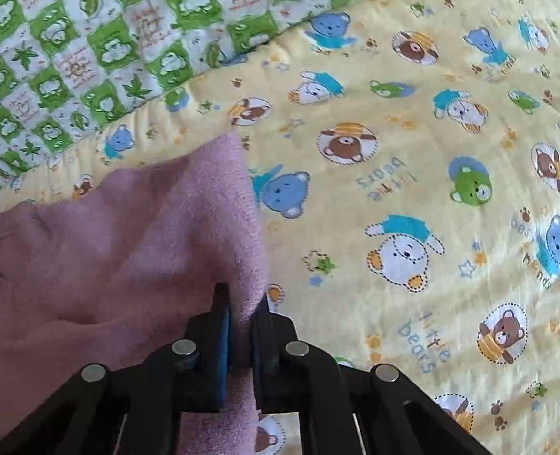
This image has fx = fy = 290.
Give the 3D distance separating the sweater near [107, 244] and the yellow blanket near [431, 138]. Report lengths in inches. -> Roughly 8.1 inches.
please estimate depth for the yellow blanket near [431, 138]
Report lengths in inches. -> Roughly 5.5 inches.
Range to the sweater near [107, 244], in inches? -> Roughly 6.7 inches.
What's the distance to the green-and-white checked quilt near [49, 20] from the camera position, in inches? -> Roughly 5.4 inches.
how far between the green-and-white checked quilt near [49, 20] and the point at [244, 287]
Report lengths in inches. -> Roughly 10.1 inches.
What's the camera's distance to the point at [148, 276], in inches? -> Roughly 5.4 inches.
